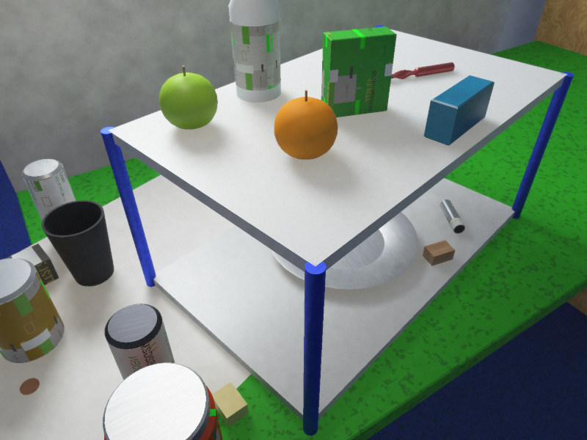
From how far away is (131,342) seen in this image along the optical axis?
1.383ft

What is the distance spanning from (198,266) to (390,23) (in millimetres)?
952

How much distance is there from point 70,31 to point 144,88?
0.587ft

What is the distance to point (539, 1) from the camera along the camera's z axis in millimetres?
3224

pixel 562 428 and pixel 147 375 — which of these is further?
pixel 562 428

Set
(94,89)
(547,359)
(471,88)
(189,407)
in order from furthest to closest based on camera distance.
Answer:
(547,359)
(94,89)
(471,88)
(189,407)

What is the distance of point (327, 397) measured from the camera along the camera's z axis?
20.00 inches

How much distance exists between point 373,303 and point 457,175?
37.8 cm

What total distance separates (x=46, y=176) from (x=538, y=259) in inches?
28.20

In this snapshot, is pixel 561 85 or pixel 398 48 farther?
pixel 398 48

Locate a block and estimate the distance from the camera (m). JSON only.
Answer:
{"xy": [458, 109], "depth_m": 0.450}

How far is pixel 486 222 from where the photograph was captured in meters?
0.738

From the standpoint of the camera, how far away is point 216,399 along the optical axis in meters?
0.501

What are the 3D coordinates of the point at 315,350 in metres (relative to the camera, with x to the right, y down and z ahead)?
(0.018, 0.111, 0.394)

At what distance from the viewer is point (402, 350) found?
1.868 ft

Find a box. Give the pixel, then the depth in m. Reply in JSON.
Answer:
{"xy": [357, 70], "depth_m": 0.498}

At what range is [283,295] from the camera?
24.53 inches

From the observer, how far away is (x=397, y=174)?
0.437 metres

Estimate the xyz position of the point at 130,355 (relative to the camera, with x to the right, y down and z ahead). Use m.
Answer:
(-0.150, 0.124, 0.427)
